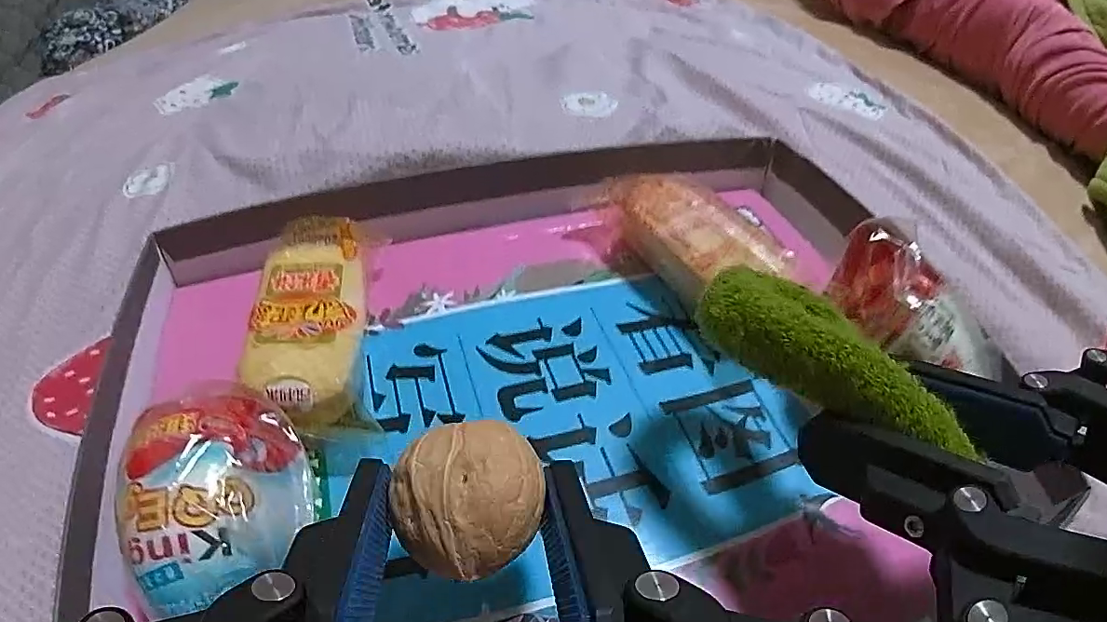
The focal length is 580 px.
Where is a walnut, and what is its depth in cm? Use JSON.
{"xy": [467, 501], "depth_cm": 10.5}
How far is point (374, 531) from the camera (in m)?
0.104
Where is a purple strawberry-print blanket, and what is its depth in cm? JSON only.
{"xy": [388, 82], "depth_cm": 37.6}
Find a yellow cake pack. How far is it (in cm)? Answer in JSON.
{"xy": [300, 324], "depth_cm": 18.0}
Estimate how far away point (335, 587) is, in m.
0.081
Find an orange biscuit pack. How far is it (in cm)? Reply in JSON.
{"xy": [695, 240], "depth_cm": 20.1}
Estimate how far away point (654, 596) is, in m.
0.076
